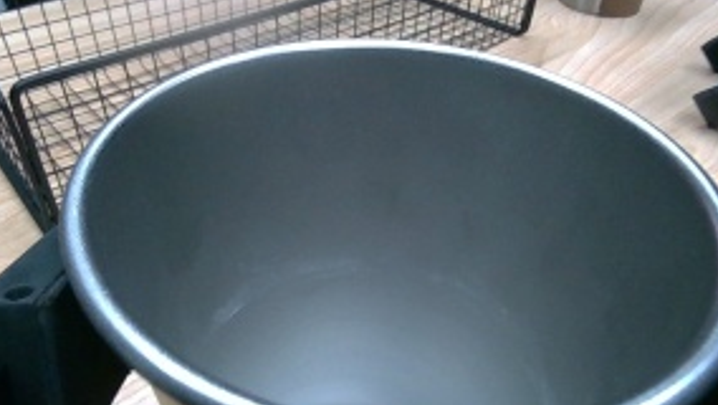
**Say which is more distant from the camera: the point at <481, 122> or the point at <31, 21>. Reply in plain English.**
The point at <31, 21> is the farther one.

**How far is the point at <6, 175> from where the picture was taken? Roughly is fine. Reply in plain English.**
Roughly 271 millimetres.

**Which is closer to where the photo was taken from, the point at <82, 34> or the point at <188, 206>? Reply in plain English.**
The closer one is the point at <188, 206>.

